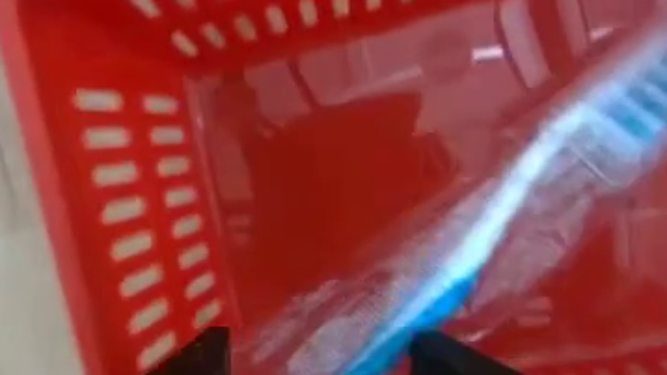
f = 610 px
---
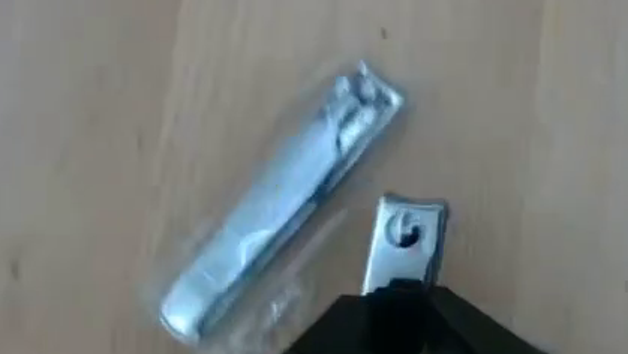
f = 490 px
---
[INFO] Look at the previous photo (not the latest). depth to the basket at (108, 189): 11 cm
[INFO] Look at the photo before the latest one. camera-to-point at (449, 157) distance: 14 cm
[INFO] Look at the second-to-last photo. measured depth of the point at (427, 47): 14 cm
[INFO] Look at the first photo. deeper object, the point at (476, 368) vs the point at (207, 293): the point at (207, 293)
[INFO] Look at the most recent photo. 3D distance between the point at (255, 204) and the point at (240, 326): 3 cm
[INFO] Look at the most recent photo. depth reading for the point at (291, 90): 12 cm
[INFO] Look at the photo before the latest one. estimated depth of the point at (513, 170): 14 cm
